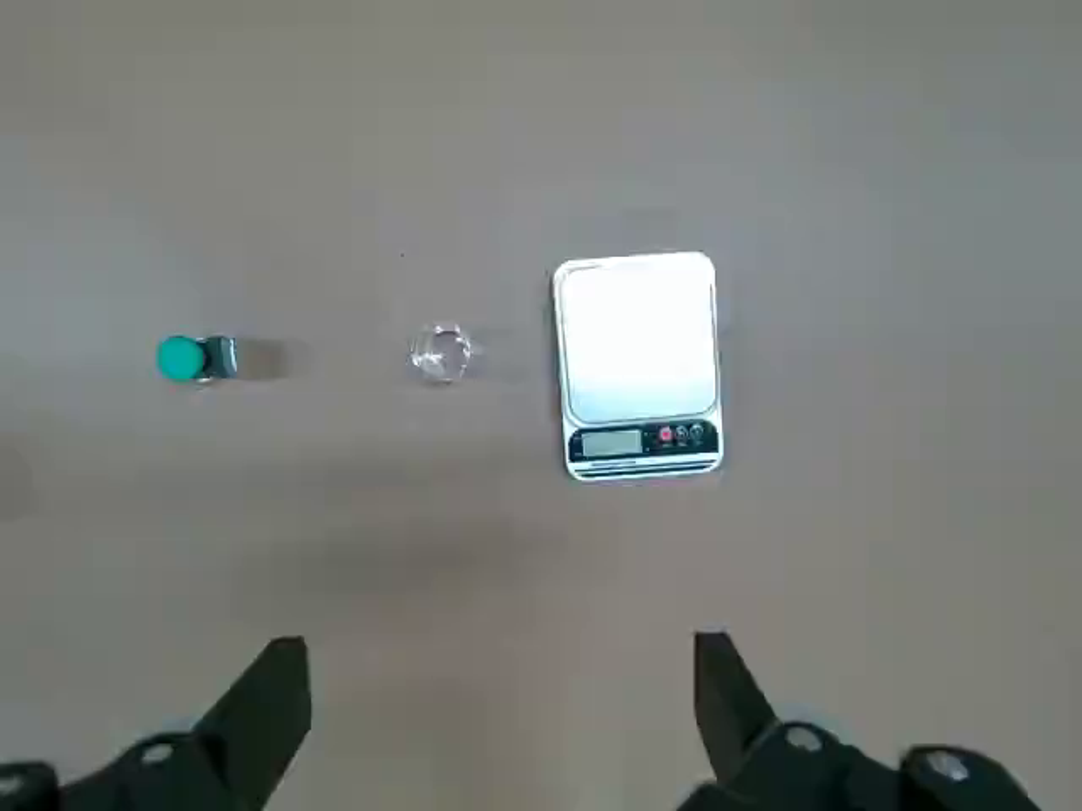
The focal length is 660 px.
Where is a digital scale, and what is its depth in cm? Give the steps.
Pixel: (638, 359)
Opposite edges: (631, 255), (645, 477)
Apparent size = sqrt((645 - 631)^2 + (477 - 255)^2) = 222 px
True size ≈ 20.4 cm
Distance from the camera = focal length * true size / apparent size = 660 * 20.4 / 222 = 60.6 cm
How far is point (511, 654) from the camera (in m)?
0.644
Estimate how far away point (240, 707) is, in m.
0.112
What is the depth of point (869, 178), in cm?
60.6
